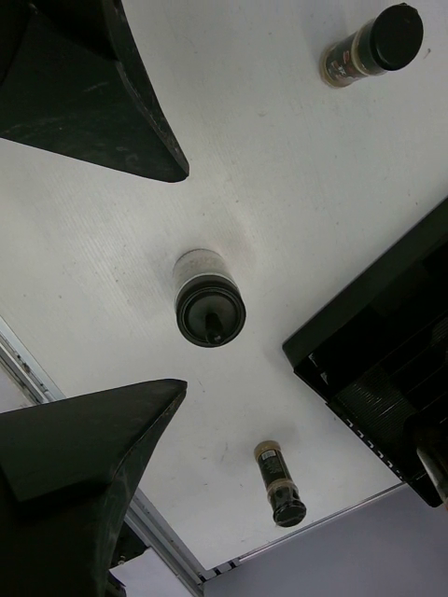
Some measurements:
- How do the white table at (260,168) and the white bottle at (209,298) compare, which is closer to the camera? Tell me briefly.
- Looks like the white bottle.
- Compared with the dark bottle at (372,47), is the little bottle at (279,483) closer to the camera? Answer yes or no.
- no
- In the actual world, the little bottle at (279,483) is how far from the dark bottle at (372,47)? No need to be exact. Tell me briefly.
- approx 466 millimetres
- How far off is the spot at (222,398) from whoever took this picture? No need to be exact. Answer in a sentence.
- It's roughly 487 millimetres from the lens.
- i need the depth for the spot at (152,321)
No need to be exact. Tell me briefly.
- 433 millimetres, roughly.
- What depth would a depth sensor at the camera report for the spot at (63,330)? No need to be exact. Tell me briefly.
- Somewhere near 422 millimetres.
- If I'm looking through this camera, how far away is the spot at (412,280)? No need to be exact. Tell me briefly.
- Somewhere near 455 millimetres.
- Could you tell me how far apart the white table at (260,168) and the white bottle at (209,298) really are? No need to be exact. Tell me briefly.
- Roughly 163 millimetres in a straight line.
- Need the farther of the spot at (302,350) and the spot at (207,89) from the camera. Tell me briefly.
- Probably the spot at (302,350).
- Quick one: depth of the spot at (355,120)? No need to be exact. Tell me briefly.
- 380 millimetres or so.
